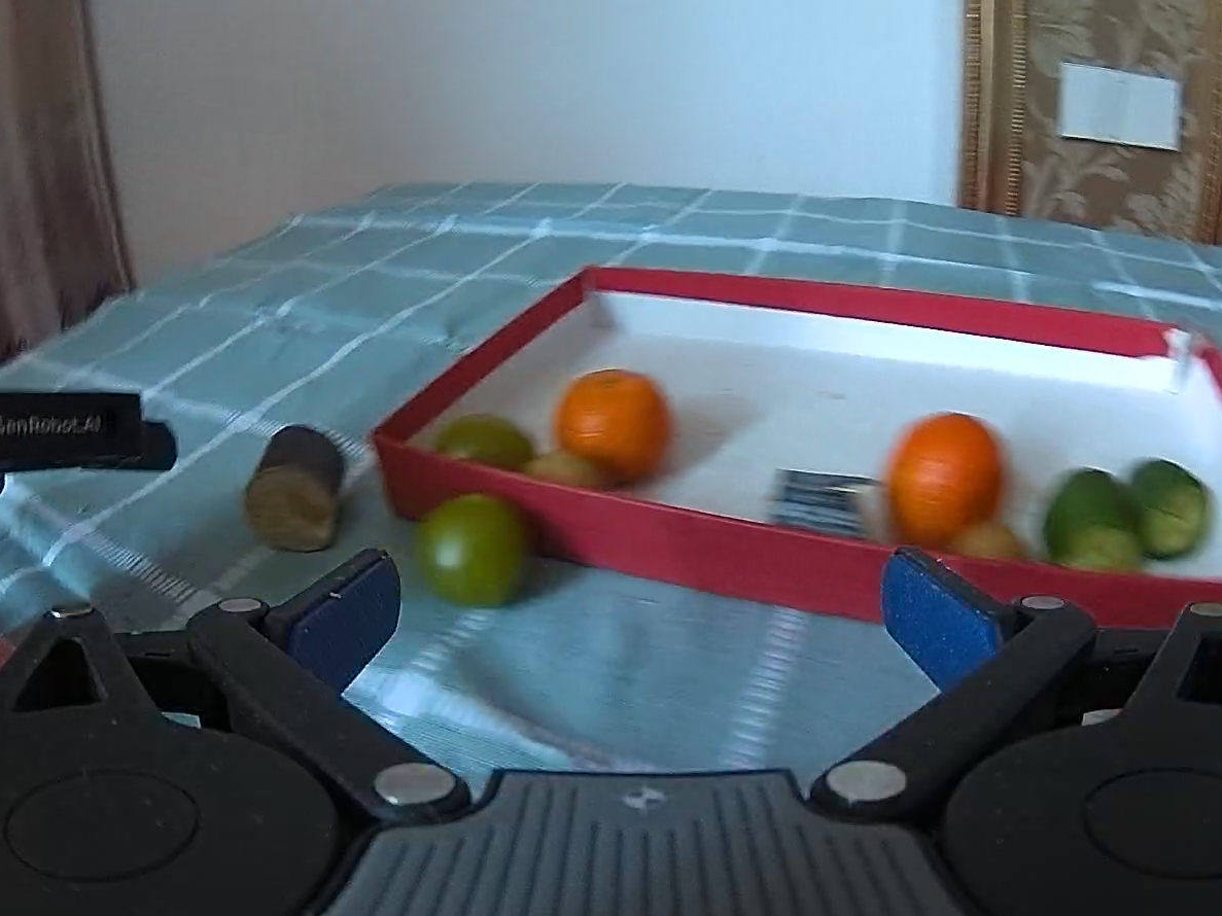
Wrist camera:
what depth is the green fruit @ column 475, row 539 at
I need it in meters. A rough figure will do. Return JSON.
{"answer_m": 0.20}

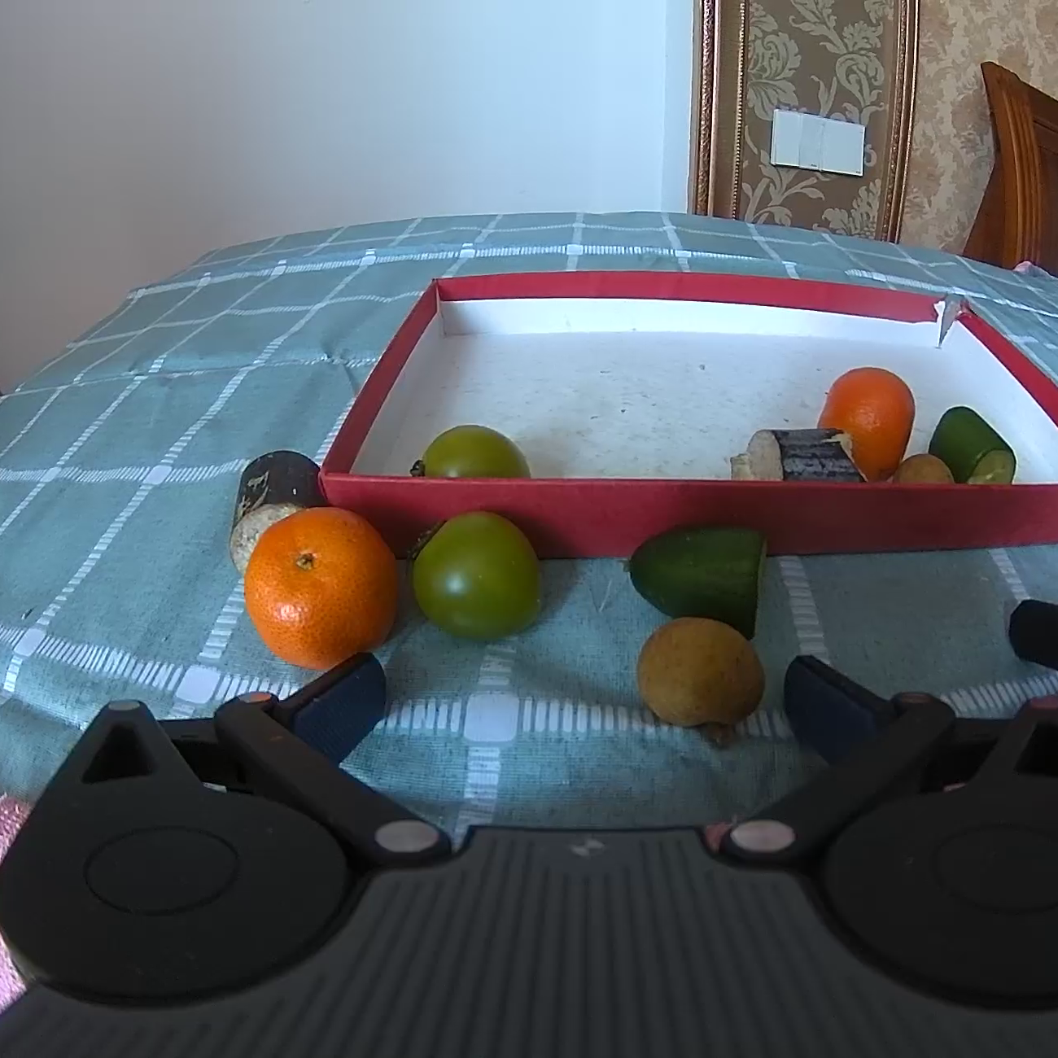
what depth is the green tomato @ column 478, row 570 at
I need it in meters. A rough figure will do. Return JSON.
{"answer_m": 0.15}

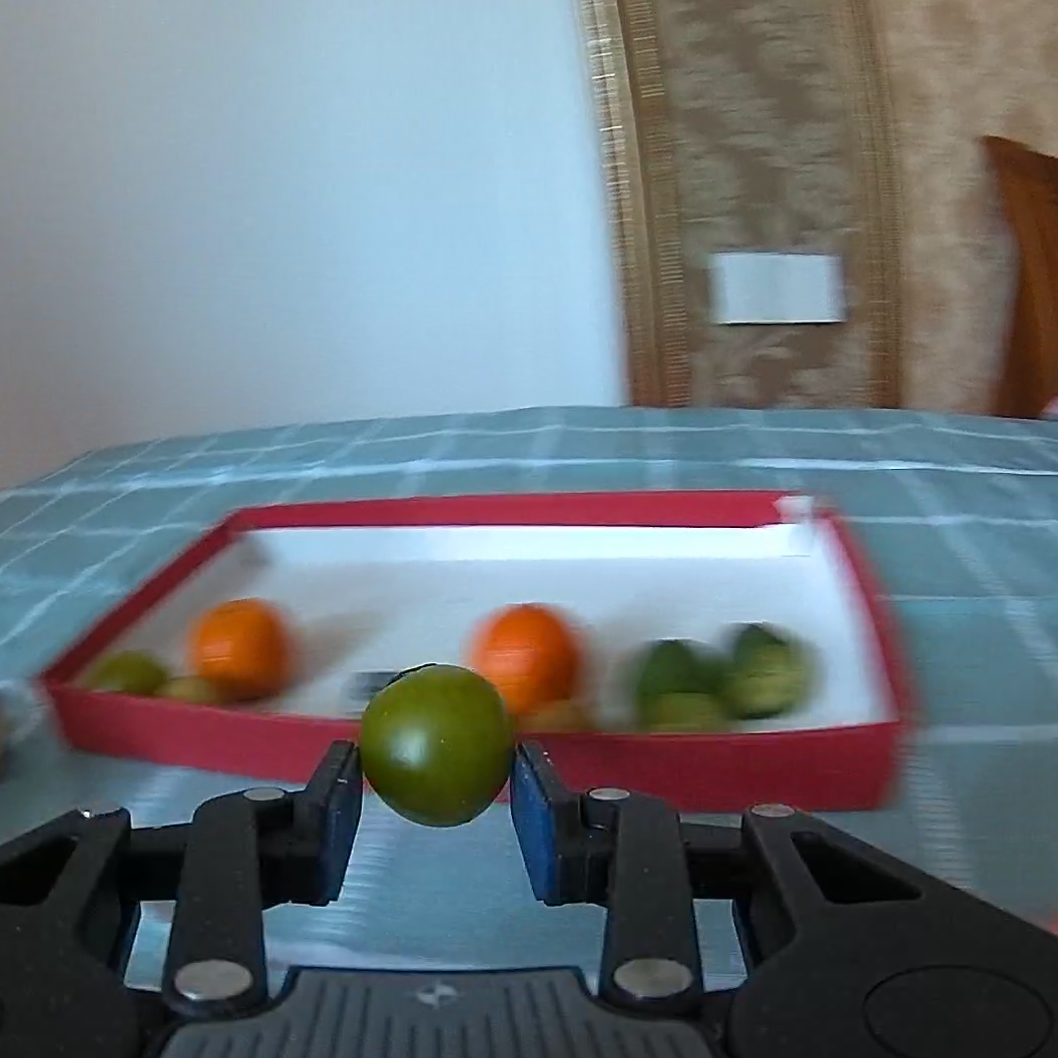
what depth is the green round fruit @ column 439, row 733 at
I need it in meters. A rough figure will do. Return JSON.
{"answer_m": 0.12}

